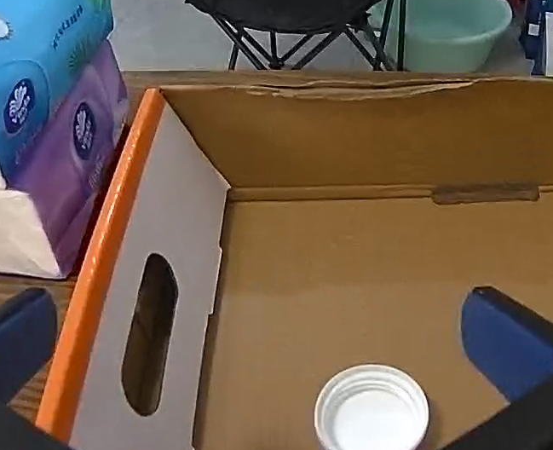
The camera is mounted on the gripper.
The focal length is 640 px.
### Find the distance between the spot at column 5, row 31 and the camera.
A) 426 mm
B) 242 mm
B) 242 mm

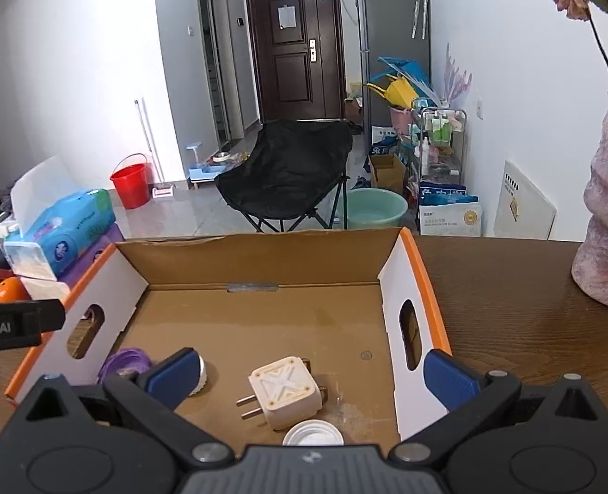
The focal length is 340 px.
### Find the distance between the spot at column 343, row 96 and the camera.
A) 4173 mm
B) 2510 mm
A) 4173 mm

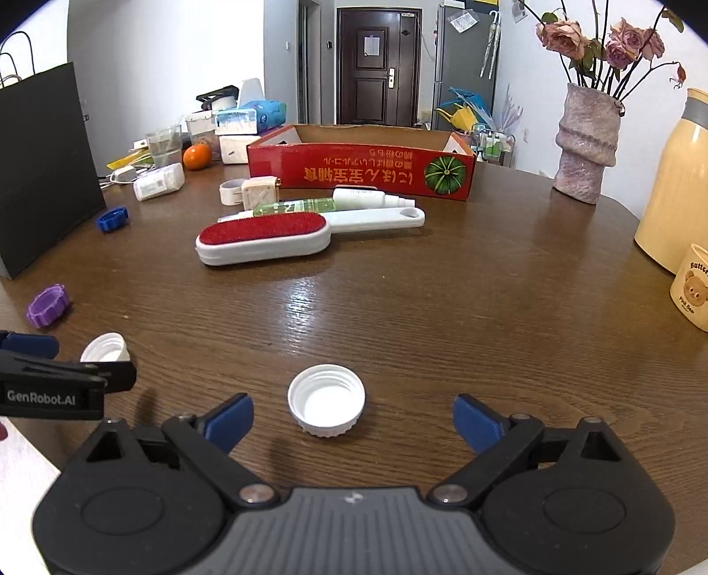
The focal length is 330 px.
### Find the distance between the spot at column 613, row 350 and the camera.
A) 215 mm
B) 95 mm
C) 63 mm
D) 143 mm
A) 215 mm

